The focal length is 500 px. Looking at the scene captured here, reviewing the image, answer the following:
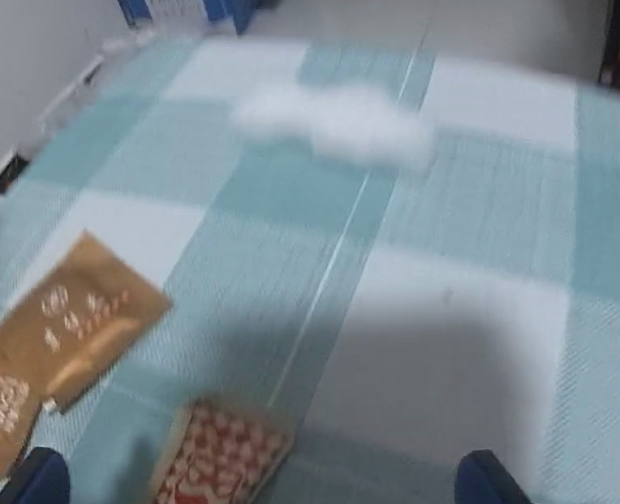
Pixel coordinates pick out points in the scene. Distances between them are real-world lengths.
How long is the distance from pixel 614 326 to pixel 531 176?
7.2cm

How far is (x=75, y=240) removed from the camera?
0.212 meters

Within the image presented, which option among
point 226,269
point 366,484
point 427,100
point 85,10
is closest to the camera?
point 366,484

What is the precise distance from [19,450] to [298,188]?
151mm

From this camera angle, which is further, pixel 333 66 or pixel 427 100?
pixel 333 66

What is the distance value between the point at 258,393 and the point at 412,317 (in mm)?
57

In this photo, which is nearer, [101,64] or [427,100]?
[427,100]

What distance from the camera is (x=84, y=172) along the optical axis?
24.1 centimetres

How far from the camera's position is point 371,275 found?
0.579 feet

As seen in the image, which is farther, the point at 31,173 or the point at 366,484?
the point at 31,173

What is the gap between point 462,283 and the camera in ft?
0.553

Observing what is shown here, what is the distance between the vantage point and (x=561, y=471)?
0.408ft

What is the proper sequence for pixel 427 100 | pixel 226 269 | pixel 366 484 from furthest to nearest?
pixel 427 100
pixel 226 269
pixel 366 484

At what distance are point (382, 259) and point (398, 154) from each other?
0.045 meters

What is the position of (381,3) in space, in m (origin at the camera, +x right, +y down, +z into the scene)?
(0.202, -0.670, 1.221)

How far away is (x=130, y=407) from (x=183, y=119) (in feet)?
0.510

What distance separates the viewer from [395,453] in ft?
0.450

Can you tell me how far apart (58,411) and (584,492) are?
179 millimetres

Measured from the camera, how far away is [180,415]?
0.500 feet

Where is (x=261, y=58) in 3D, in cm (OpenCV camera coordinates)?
(-2.6, -11.4, 27.7)

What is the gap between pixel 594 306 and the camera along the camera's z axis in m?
0.154

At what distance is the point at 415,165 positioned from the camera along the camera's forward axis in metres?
0.199

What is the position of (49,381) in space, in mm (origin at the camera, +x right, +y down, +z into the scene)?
(-97, 47, 163)
